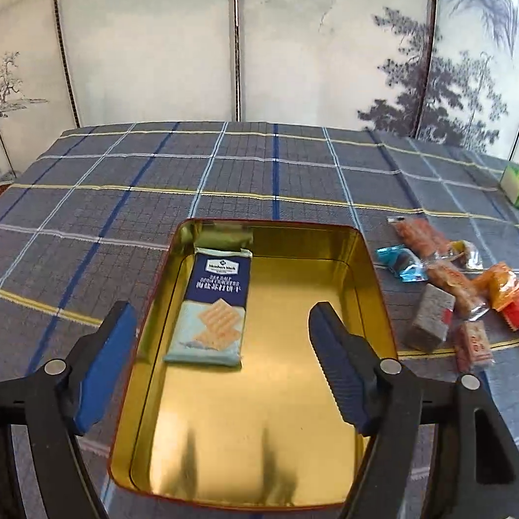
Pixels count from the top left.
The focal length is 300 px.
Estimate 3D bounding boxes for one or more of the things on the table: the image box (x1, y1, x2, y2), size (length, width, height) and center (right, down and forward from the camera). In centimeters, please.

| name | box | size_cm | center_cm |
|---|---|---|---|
| grey box | [405, 284, 455, 352] | [6.0, 3.8, 2.5] | [16.4, 6.1, 25.5] |

